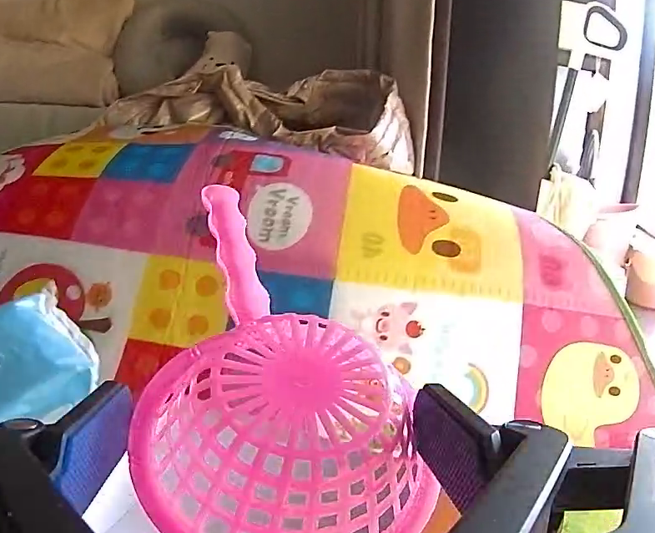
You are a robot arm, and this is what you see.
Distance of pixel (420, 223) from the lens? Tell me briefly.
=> The z-distance from the camera to pixel (420, 223) is 0.693 m.
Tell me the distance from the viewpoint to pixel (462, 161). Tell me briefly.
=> Along the camera's viewing axis, pixel (462, 161) is 1.086 m out.
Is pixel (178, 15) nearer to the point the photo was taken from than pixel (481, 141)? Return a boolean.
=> false
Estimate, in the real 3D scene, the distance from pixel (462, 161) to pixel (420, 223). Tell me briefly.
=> The distance separating pixel (462, 161) and pixel (420, 223) is roughly 0.439 m.
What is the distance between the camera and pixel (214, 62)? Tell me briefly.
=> The range from the camera to pixel (214, 62) is 1.316 m.
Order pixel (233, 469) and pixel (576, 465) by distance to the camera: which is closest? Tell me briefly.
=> Weighing pixel (233, 469) against pixel (576, 465) for camera distance, the nearer is pixel (576, 465).
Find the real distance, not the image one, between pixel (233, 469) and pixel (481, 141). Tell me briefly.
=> The 3D distance between pixel (233, 469) and pixel (481, 141) comes to 1.045 m.
